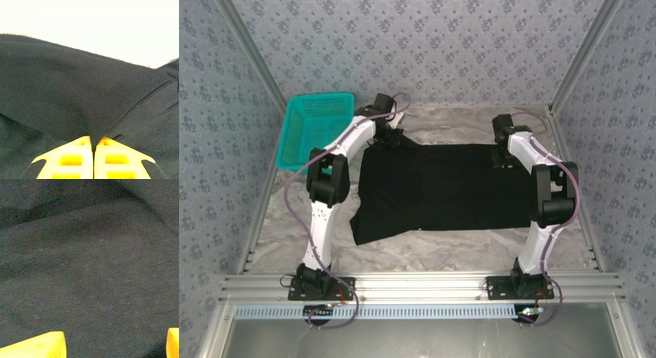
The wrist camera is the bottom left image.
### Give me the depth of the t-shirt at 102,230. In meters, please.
0.142

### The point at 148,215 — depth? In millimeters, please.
144

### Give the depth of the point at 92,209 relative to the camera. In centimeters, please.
13.8

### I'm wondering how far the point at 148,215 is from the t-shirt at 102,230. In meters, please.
0.033

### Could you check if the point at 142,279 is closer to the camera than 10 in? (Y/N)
Y

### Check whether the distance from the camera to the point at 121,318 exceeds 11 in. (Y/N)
N

